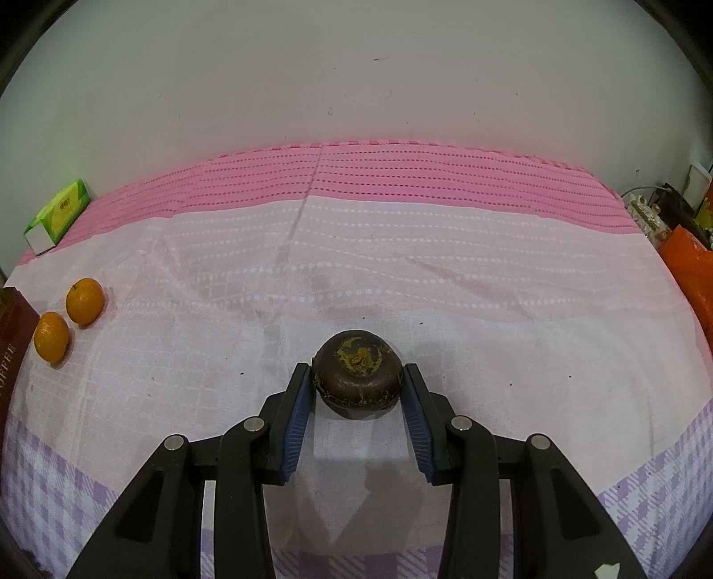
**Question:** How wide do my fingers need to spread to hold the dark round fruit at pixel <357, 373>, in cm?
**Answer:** 3.5 cm

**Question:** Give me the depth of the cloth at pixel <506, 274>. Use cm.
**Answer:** Depth: 16.6 cm.

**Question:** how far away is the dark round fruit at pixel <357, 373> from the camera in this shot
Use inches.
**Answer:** I'd estimate 4.1 in.

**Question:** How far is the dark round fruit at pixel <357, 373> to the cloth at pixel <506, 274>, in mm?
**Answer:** approx 128 mm

